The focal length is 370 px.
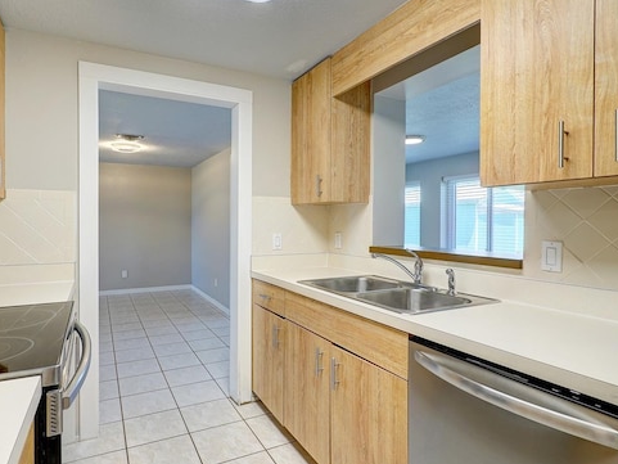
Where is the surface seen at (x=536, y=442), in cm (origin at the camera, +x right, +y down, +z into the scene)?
(56, 52, 98)

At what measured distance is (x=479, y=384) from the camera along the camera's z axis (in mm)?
1069

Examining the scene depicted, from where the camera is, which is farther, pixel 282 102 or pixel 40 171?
pixel 282 102

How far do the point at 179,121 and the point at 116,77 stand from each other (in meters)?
1.68

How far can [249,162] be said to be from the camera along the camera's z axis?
8.14ft

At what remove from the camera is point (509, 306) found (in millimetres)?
1544

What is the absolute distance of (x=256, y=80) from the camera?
250 cm

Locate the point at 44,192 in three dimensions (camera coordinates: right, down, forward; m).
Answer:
(-1.44, -0.22, 1.91)

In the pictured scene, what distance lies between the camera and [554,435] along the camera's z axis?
37.1 inches

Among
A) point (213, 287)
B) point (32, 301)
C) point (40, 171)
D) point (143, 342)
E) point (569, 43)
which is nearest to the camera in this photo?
point (569, 43)

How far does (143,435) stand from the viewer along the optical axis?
81.9 inches

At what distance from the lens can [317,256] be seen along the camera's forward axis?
9.02 feet

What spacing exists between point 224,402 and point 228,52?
2.25m

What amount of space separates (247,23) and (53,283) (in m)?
1.71

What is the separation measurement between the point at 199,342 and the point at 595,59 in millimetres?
3593

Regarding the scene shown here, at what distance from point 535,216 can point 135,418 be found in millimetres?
2419

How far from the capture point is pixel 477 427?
3.64ft

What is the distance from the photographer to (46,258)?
6.30 feet

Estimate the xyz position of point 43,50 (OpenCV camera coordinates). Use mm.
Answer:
(-1449, -986, 1886)

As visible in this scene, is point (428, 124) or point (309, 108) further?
point (428, 124)

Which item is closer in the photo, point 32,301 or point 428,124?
point 32,301

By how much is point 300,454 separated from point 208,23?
229 centimetres

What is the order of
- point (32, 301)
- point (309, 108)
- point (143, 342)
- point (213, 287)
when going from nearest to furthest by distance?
point (32, 301), point (309, 108), point (143, 342), point (213, 287)
